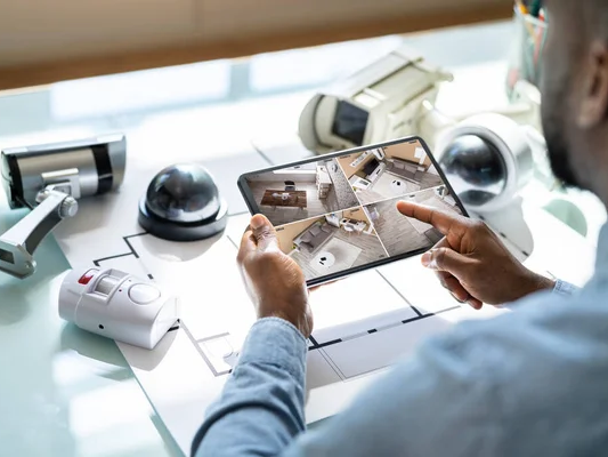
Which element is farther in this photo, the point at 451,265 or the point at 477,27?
the point at 477,27

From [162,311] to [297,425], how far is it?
24 cm

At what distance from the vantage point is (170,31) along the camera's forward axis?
1.83m

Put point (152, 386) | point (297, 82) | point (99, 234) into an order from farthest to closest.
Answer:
point (297, 82), point (99, 234), point (152, 386)

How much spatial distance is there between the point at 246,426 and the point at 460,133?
0.63m

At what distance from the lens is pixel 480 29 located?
6.01 feet

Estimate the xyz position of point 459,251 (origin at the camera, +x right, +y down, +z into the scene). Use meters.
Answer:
(0.19, 0.03, 1.11)

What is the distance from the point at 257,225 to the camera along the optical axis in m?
1.06

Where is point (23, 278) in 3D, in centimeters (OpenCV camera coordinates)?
(-34, 6, 110)

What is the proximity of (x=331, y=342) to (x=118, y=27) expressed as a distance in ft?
3.21

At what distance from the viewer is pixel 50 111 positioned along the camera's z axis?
1445 millimetres

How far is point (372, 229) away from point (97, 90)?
0.63 metres

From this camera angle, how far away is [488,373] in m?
0.59

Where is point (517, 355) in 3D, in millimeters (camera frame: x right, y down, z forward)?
(138, 82, 590)

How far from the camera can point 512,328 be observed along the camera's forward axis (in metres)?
0.60

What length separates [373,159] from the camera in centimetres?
117

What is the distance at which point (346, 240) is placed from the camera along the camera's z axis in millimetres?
1091

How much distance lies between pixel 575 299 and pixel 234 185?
78cm

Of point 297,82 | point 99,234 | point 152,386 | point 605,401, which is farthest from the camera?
point 297,82

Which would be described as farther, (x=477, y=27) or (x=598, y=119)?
(x=477, y=27)

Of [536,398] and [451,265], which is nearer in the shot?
[536,398]

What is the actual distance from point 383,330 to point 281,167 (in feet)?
0.78

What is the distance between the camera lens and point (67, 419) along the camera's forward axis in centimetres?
92
